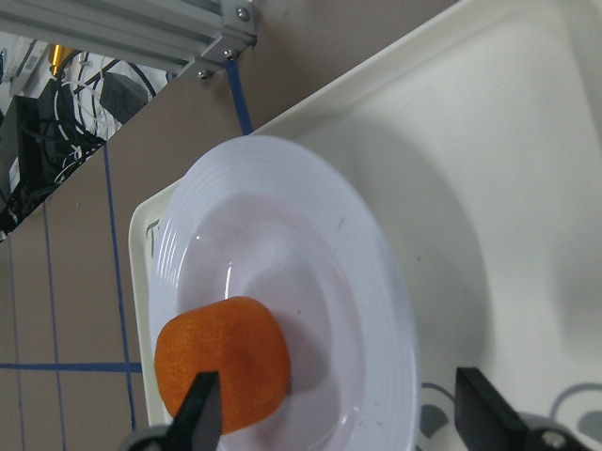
[request] In the approach direction, what's the distance between the fingertips and the plate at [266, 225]?
(a) 26 millimeters
(b) 54 millimeters
(c) 12 millimeters
(d) 112 millimeters
[reply] d
[request] Work out whether, in its camera frame, the gripper shifts up or down to point straight at the plate.
(a) up
(b) down
[reply] a
[request] Based on this wrist cam shot, is the plate left of where the TCP is now?
(a) No
(b) Yes
[reply] b
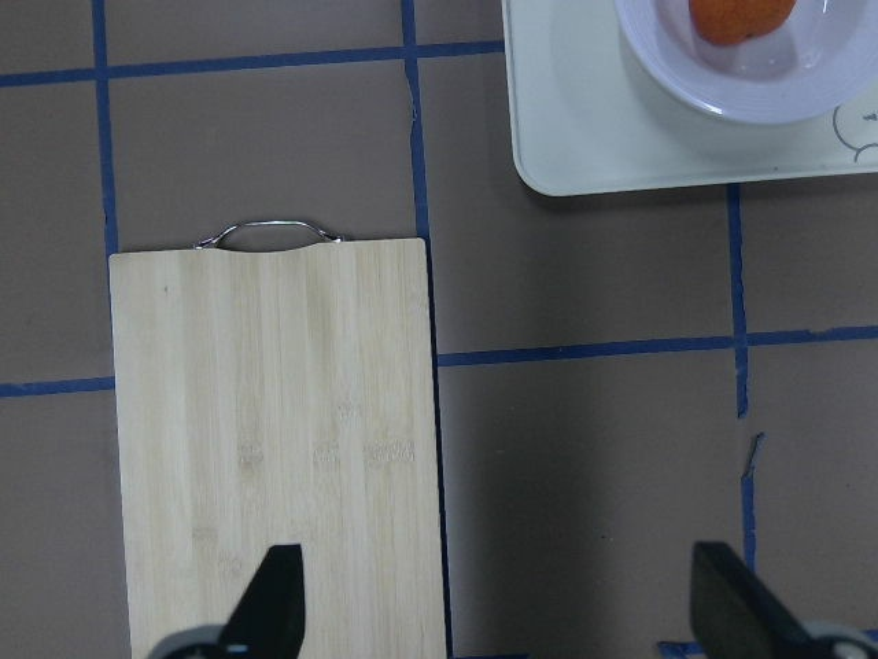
[request] In the approach direction, what's the distance between the fingertips and the tray at [596, 124]?
(a) 353 millimeters
(b) 165 millimeters
(c) 77 millimeters
[reply] a
[request] Work out whether, in its camera frame, the gripper shifts up or down to point straight at the tray at [596, 124].
(a) up
(b) down
[reply] a
[request] Based on this wrist cam shot, is the tray at [596, 124] left of where the TCP is now?
(a) Yes
(b) No
[reply] b
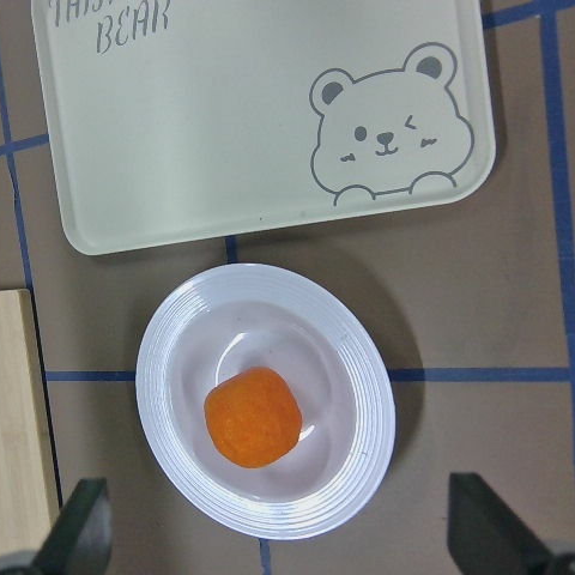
[request] In the approach direction, what's the distance between the fingertips and the tray at [205, 119]?
(a) 659 millimeters
(b) 329 millimeters
[reply] b
[request] Work out whether, in its camera frame, the gripper shifts up or down to point straight at the tray at [205, 119].
(a) down
(b) up
[reply] b
[request] Based on this wrist cam shot, is the tray at [205, 119] left of where the TCP is now?
(a) No
(b) Yes
[reply] b
